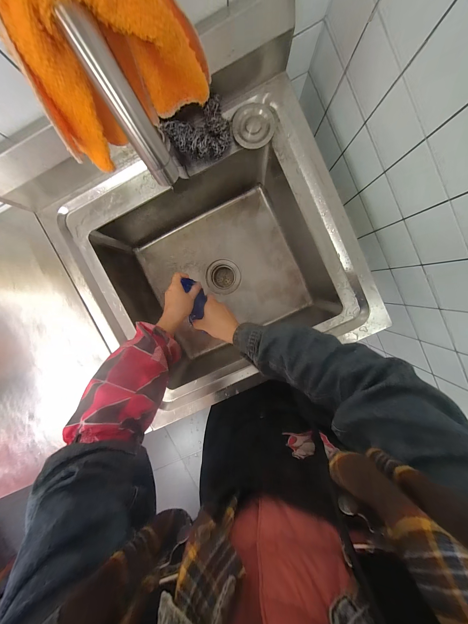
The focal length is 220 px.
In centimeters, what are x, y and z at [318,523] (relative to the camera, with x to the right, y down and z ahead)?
(7.0, 17.7, 18.6)

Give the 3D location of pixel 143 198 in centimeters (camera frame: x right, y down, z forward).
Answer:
(-20.1, -25.0, 49.3)

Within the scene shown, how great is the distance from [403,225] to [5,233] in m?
0.897

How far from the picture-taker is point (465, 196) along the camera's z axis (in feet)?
1.074

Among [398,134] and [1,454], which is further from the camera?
[1,454]

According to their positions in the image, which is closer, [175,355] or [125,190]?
[175,355]

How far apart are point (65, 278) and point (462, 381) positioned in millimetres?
943

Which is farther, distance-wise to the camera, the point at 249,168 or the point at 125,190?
the point at 249,168

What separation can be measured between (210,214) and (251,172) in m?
0.170

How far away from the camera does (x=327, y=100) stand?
50.8cm

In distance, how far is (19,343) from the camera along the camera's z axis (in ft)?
1.798

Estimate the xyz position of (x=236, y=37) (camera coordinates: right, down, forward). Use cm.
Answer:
(0.4, -43.5, 35.3)

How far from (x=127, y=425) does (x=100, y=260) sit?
1.249 ft

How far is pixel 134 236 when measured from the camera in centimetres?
65.6

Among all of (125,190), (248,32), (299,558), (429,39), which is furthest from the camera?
(125,190)

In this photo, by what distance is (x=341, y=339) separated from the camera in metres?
0.502

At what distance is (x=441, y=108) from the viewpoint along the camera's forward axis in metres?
0.307

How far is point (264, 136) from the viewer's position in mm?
462

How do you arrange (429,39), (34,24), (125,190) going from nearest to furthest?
1. (34,24)
2. (429,39)
3. (125,190)

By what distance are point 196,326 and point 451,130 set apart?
0.496 m

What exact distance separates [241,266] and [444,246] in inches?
18.89

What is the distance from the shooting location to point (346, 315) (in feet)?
1.621

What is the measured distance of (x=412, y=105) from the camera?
0.341m
